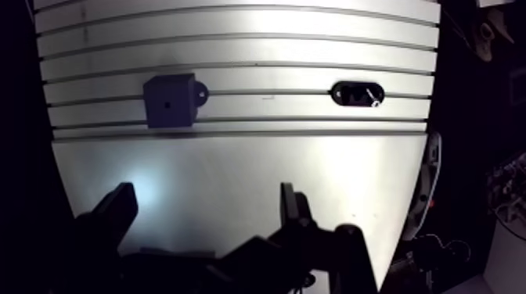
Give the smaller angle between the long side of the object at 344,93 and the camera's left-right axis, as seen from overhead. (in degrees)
approximately 4 deg
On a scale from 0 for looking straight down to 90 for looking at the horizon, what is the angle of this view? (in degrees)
approximately 22 deg
